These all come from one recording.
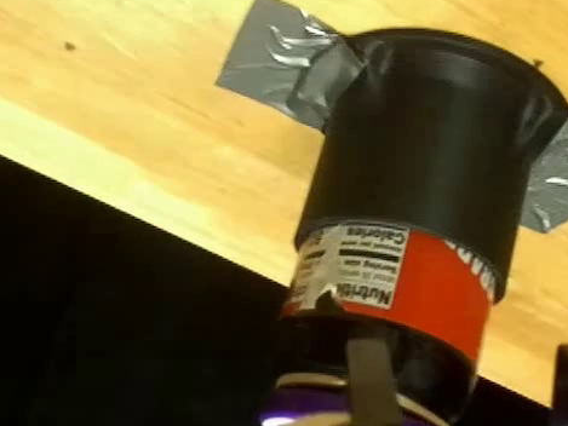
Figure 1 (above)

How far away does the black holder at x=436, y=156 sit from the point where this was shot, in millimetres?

298 millimetres

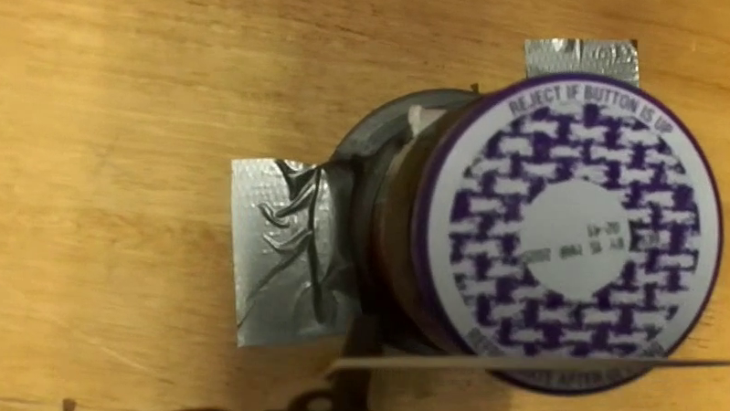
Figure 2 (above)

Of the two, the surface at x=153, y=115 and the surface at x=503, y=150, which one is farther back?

the surface at x=153, y=115

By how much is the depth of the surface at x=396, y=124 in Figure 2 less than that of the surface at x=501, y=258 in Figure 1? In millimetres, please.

45 millimetres

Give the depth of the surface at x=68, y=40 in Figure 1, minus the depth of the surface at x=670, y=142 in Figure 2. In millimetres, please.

244 millimetres

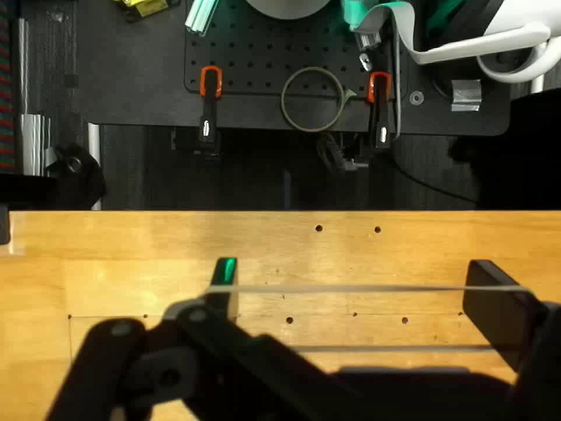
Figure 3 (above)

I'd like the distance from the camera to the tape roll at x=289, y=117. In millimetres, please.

588 millimetres

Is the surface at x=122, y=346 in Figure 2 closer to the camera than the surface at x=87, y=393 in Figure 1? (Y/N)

Y

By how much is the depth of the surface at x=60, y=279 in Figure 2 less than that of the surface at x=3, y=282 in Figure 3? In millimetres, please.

332 millimetres

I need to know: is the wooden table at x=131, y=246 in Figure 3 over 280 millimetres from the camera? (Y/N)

Y

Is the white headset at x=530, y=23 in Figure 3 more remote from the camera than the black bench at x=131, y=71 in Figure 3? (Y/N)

N

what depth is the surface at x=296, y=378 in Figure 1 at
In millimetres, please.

272 millimetres

